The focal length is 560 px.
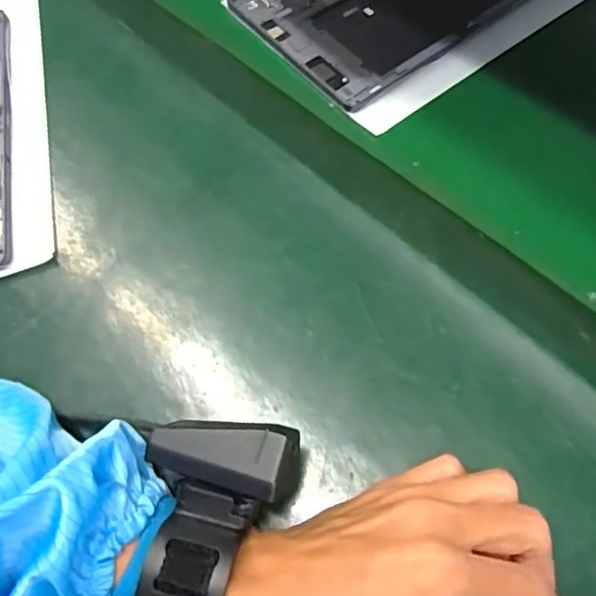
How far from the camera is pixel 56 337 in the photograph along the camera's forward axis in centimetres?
34.8

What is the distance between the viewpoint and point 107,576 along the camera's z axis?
0.246 metres

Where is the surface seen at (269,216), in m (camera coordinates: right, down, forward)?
(-0.018, -0.055, 0.366)

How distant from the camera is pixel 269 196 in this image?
14.63 inches

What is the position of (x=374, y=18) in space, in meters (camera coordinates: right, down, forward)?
(0.066, -0.238, 0.451)

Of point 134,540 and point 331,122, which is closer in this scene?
point 134,540

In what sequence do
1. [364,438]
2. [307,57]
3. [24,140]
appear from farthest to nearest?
[24,140]
[307,57]
[364,438]

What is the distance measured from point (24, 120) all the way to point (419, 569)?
1.596 ft

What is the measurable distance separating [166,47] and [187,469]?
32.5 cm

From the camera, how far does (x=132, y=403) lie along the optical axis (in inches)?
13.20

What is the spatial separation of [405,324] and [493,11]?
0.297m

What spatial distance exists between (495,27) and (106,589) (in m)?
0.460

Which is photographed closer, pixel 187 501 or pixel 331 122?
pixel 187 501

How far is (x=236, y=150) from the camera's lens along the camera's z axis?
387mm

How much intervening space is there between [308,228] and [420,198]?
7.8 centimetres

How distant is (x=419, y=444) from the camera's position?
0.310 meters

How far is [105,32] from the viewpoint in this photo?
0.447 meters

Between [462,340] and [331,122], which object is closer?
[462,340]

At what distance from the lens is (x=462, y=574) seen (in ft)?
0.736

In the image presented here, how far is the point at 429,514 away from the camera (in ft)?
0.801

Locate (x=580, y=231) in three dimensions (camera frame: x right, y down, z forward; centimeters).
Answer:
(18.2, -4.4, 35.3)

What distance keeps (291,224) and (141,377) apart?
13.1 cm

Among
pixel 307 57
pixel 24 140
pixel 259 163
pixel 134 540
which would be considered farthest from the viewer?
pixel 24 140
